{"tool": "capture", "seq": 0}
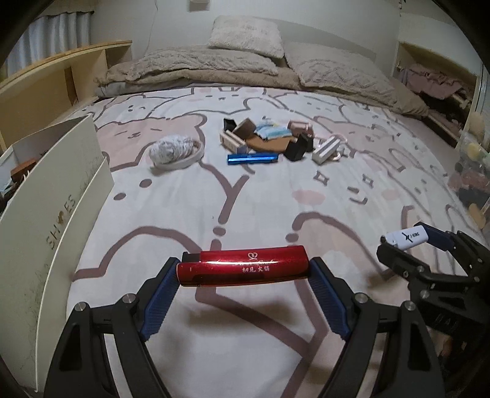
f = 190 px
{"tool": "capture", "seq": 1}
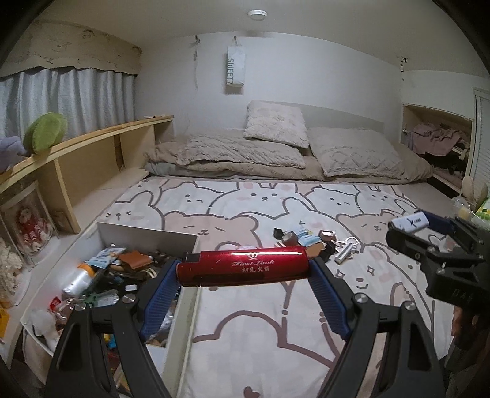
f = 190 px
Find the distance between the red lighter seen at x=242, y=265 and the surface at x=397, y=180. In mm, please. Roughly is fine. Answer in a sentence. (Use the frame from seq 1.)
From the red lighter seen at x=242, y=265 to the surface at x=397, y=180 it is 1296 millimetres.
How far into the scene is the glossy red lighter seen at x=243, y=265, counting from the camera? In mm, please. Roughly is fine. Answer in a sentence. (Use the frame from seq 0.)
Along the camera's viewing axis, the glossy red lighter seen at x=243, y=265 is 105 millimetres out.
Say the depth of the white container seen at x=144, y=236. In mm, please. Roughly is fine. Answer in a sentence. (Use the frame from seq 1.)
The distance from the camera to the white container seen at x=144, y=236 is 351 millimetres.
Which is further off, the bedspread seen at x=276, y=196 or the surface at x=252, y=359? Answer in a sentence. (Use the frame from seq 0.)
Between the bedspread seen at x=276, y=196 and the surface at x=252, y=359, the one lying at greater depth is the bedspread seen at x=276, y=196.
